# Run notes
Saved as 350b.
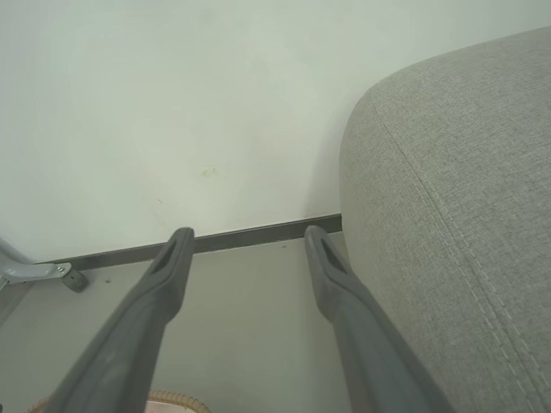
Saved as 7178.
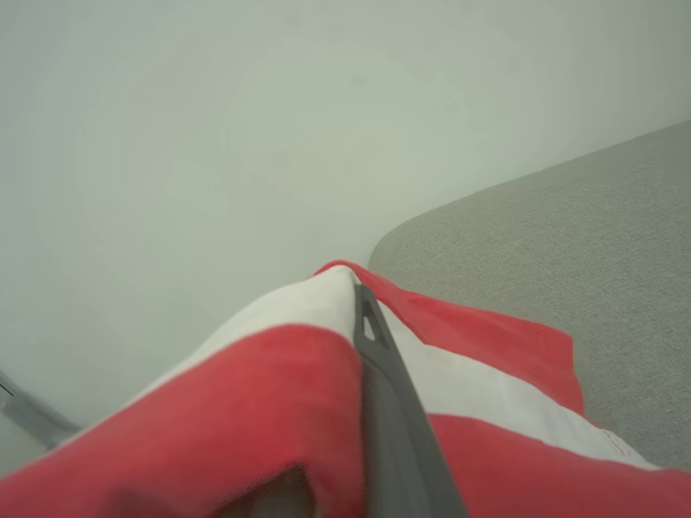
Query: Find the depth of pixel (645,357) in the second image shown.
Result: 8.1 inches
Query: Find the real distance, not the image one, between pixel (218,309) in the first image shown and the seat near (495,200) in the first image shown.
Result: 19.1 inches
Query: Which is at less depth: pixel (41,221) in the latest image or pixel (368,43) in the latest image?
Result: pixel (368,43) in the latest image
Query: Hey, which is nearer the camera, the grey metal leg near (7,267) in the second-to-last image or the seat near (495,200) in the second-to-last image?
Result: the seat
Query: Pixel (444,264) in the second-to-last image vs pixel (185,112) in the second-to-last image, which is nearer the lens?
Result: pixel (444,264) in the second-to-last image
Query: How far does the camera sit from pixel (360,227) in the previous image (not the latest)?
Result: 11.0 inches
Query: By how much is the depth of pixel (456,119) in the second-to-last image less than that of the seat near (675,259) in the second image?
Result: 1.6 inches
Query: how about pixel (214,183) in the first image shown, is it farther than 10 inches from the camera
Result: yes
